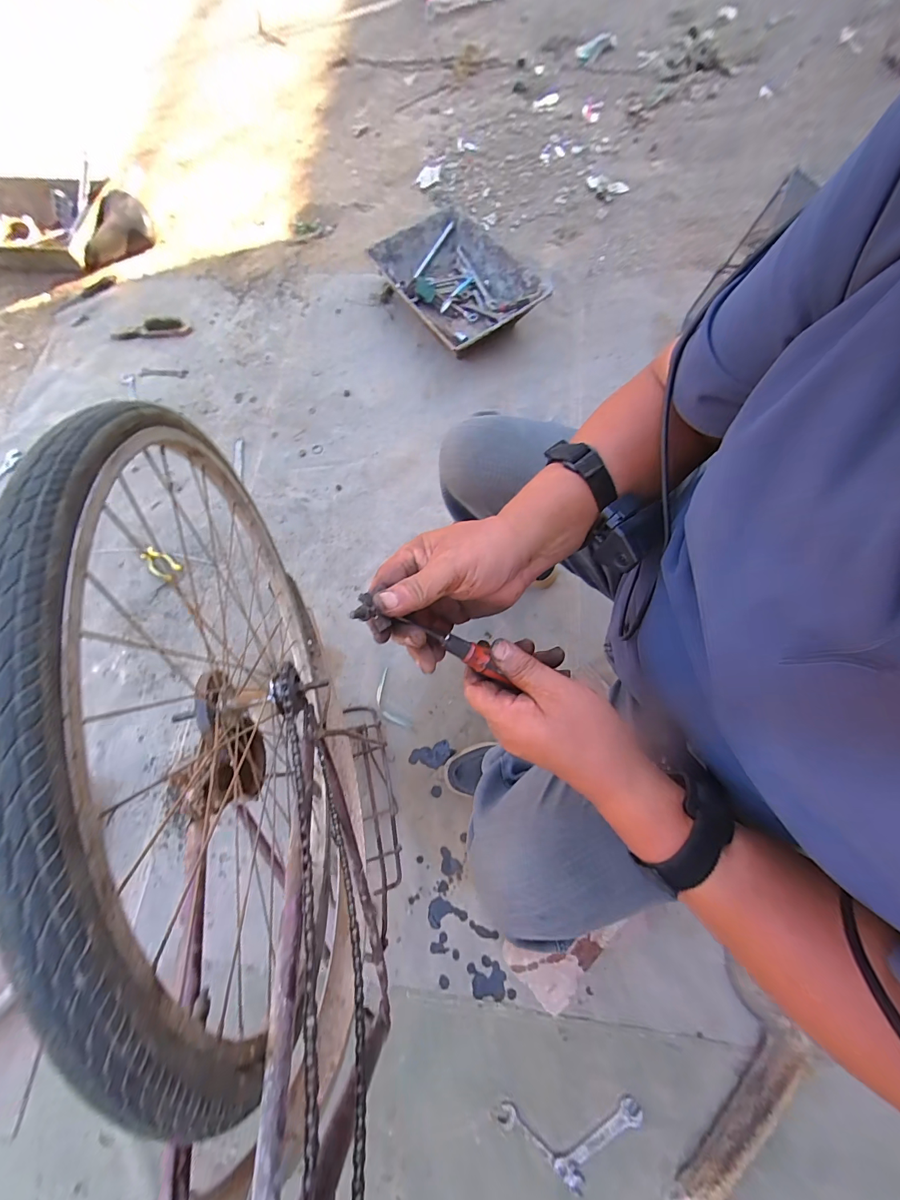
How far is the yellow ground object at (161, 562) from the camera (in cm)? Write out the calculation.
Opposite edges: (141, 551), (180, 576)
Actual size across the line of sight ≈ 11.4 cm
Size in pixels = √((180 - 141)² + (576 - 551)²) = 46 px
Focal length ≈ 400 px
Depth = focal length × actual size / size in pixels = 400 × 11.4 / 46 = 99.1 cm
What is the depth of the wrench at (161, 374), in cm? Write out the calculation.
Opposite edges: (139, 372), (187, 374)
Actual size across the line of sight ≈ 14.6 cm
Size in pixels = √((187 - 139)² + (374 - 372)²) = 48 px
Depth = focal length × actual size / size in pixels = 400 × 14.6 / 48 = 121.7 cm
